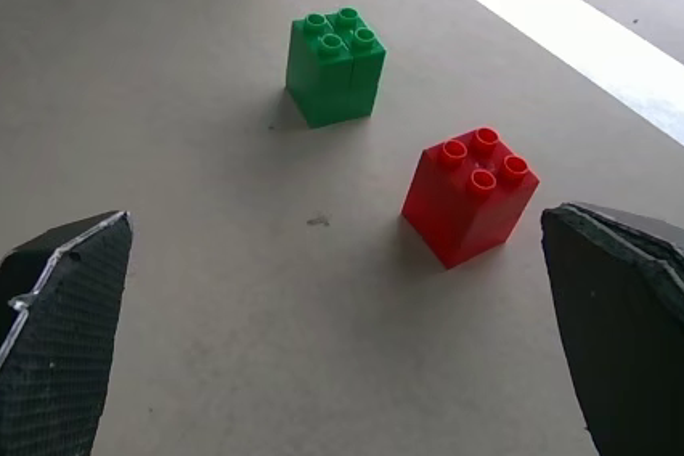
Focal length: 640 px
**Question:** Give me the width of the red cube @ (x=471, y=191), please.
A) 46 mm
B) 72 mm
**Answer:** A

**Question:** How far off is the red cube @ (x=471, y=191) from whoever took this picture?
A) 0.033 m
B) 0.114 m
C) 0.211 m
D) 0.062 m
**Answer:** C

